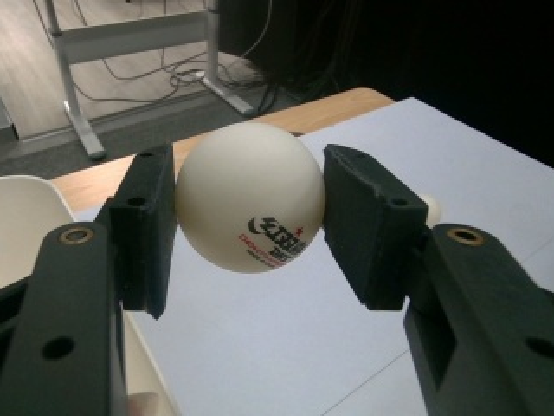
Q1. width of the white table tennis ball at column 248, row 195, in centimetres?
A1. 4.5 cm

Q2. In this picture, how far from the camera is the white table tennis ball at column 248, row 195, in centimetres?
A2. 10.2 cm

